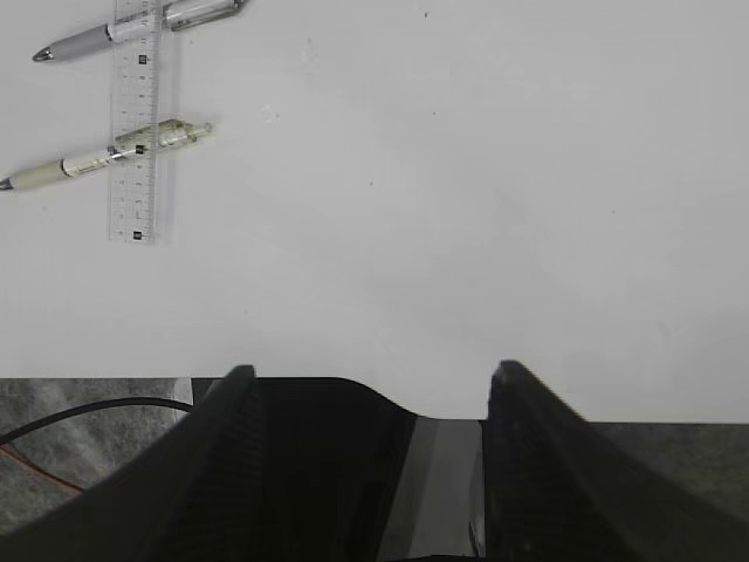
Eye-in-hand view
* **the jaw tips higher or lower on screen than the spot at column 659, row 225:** lower
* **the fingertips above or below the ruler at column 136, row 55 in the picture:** below
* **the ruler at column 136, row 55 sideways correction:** 5.0 inches left
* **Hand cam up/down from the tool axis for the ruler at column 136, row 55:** up
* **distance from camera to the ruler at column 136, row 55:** 12.9 inches
